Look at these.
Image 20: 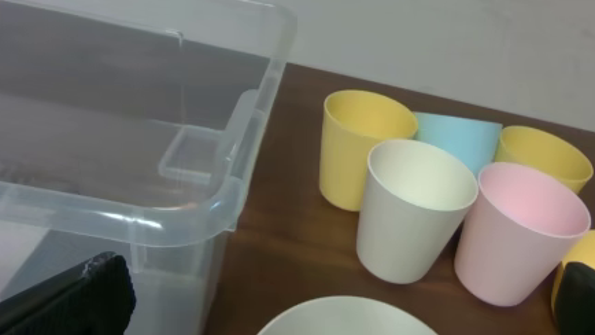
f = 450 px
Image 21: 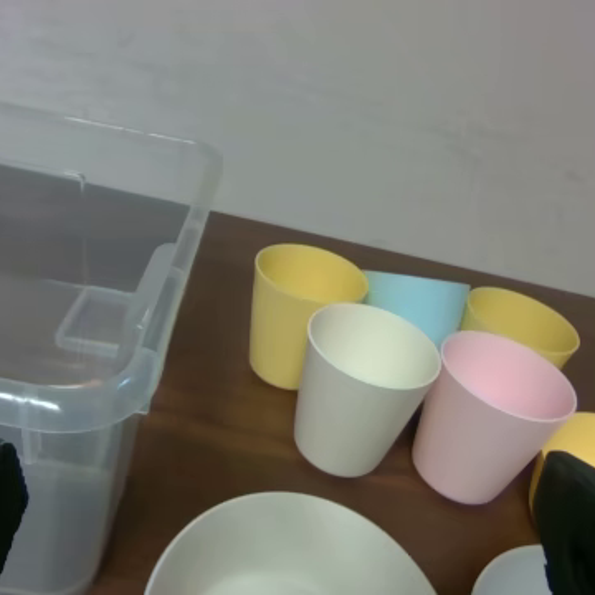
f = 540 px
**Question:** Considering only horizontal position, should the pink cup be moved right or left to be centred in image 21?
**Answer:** Left.

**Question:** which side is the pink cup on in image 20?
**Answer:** Right.

